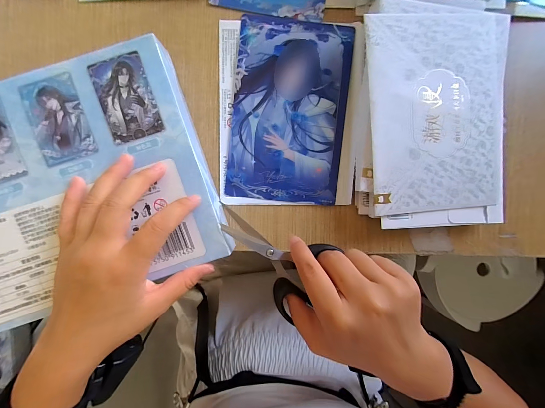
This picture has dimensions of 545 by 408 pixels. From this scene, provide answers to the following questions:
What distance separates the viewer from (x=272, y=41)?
245mm

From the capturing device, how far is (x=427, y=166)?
0.230 meters

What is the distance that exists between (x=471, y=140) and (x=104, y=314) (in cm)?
33.4

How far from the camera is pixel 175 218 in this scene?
185mm

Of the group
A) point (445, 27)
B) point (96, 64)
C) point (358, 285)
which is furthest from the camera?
point (445, 27)

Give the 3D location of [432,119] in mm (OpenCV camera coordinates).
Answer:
(145, -77, 229)

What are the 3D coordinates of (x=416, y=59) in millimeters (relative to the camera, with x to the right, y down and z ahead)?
(128, -129, 226)

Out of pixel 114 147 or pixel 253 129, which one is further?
pixel 253 129

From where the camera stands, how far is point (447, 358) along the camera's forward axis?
21.0 centimetres

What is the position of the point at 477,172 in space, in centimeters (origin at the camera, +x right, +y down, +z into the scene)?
(19.3, -3.0, 23.6)

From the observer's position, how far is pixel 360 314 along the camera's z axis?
6.44 inches

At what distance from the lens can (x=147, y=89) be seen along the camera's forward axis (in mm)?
206

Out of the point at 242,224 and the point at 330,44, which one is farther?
the point at 330,44

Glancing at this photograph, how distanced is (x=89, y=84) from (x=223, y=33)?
12.7 centimetres

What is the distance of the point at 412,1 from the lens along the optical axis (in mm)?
231

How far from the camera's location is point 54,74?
0.204m

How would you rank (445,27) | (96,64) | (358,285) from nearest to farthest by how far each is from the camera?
1. (358,285)
2. (96,64)
3. (445,27)

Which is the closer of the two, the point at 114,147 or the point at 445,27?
the point at 114,147

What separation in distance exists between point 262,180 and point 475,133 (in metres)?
0.204

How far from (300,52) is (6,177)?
0.889 ft

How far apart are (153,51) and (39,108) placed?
10.1 centimetres

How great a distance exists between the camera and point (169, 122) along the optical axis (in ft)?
0.683

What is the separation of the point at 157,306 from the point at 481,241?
31.4 centimetres
